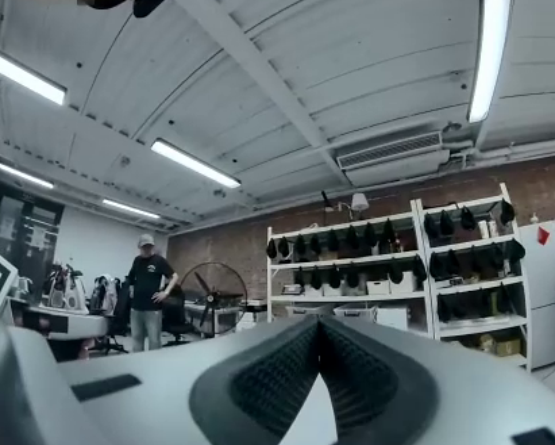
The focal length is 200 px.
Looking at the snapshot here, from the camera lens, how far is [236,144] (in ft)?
9.274

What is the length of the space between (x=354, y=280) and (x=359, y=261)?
0.800 ft

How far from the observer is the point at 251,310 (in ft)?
11.483

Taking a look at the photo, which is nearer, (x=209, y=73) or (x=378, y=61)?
(x=378, y=61)

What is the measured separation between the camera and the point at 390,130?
2.099 meters

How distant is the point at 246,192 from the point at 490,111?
171.19 inches

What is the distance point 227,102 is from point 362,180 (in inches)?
84.56

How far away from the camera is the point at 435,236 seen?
1.778 metres

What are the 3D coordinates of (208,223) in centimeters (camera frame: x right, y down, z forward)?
(-183.8, 3.7, 547.5)

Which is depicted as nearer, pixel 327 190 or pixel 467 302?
pixel 467 302

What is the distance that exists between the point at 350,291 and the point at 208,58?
9.333 feet

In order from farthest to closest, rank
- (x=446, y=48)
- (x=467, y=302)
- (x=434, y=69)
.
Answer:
(x=467, y=302), (x=434, y=69), (x=446, y=48)

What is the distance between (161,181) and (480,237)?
524.1cm

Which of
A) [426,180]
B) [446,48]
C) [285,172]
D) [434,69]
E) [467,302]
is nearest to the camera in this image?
[446,48]

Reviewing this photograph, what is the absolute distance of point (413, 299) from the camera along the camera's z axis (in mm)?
2284

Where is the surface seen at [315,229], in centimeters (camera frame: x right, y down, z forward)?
(51.2, 9.3, 276.0)

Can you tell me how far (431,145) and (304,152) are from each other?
163.3 centimetres

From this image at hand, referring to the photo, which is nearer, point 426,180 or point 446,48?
point 446,48

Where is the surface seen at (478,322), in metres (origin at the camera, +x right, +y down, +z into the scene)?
(2.018, 1.078, 1.360)

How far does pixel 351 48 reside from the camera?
1356 mm

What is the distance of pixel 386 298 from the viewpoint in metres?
1.975

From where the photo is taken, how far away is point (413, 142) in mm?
2039

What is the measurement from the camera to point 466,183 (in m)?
2.202
